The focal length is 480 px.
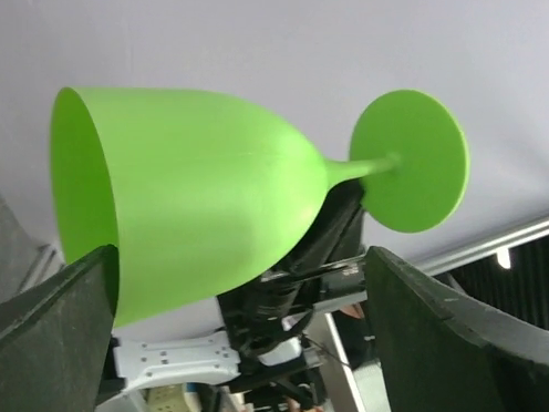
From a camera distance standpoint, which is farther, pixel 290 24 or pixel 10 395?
pixel 290 24

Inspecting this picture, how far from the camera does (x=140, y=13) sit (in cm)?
65.6

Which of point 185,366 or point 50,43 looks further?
point 50,43

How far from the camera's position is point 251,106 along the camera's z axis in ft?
0.57

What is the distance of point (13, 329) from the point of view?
0.263 feet

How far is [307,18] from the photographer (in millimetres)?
691

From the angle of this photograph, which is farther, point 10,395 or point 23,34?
point 23,34

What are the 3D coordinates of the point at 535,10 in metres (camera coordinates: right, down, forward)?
(0.393, -0.296, 0.731)

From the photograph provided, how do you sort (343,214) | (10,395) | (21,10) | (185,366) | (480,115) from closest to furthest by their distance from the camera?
(10,395) < (343,214) < (185,366) < (21,10) < (480,115)

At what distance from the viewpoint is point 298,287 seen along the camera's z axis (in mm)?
405

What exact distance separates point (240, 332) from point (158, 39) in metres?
0.44

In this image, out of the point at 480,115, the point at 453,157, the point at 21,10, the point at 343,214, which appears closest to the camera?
the point at 453,157

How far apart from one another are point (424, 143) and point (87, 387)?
0.18 m

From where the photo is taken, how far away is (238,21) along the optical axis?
2.230ft

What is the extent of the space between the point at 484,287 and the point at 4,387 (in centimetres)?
466.0

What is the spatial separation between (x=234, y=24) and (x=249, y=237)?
59.2 centimetres

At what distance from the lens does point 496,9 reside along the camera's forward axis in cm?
72.2

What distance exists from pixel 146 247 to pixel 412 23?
0.69m

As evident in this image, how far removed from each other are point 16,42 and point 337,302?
561mm

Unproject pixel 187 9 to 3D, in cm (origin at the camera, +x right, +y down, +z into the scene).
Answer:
(-12.4, -27.8, 66.3)

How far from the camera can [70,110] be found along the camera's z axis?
165 mm

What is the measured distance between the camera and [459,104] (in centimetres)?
78.2

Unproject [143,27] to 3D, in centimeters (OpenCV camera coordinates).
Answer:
(-18.7, -25.4, 66.4)
